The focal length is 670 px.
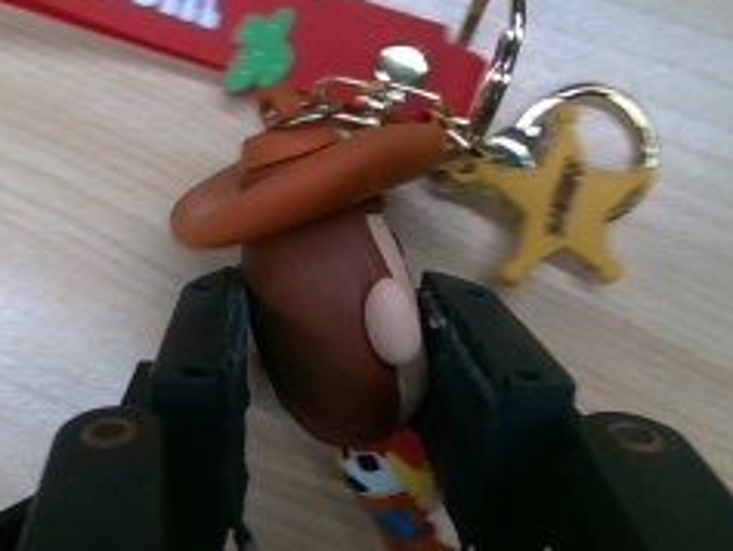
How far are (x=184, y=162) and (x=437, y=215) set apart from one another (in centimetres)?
4.3

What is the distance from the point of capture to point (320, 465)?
0.11 metres

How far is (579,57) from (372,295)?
0.06 metres

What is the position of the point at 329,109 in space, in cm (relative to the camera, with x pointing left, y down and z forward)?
(0.6, -2.4, 9.8)

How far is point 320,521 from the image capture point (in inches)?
4.51

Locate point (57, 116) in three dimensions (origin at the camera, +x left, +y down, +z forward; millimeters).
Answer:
(51, -27, 107)

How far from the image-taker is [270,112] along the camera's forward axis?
10.3cm

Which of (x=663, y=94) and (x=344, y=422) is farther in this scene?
(x=663, y=94)

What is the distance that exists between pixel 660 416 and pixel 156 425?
0.09 metres

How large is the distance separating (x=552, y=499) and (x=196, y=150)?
75mm

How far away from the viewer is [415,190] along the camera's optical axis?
116 millimetres

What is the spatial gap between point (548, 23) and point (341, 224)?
5.7 cm

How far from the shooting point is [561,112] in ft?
0.38

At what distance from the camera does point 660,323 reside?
0.12 metres

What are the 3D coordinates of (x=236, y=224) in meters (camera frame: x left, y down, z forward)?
(0.016, -0.006, 0.083)

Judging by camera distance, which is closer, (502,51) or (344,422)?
(344,422)

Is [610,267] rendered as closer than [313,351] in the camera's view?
No

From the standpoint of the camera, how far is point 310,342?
8.8cm

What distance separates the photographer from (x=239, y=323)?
0.292ft

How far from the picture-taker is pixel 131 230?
4.29 inches

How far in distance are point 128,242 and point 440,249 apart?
0.173 feet
